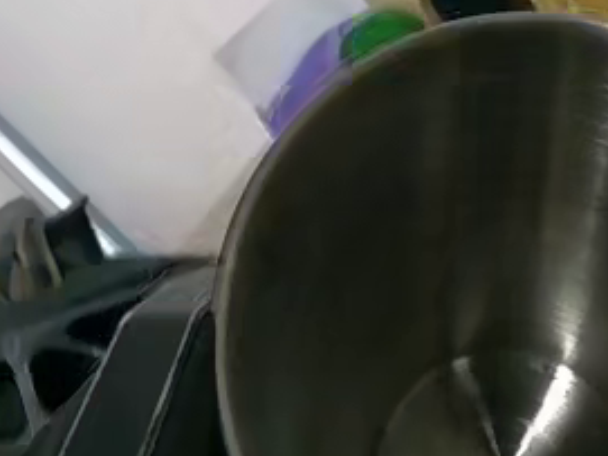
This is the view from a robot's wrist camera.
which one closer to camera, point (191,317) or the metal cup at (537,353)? Point (191,317)
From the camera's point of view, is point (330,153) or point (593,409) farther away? Point (593,409)
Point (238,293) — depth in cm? 7.1 centimetres
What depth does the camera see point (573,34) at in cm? 7.0 centimetres
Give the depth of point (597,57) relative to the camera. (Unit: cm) 7.0 centimetres
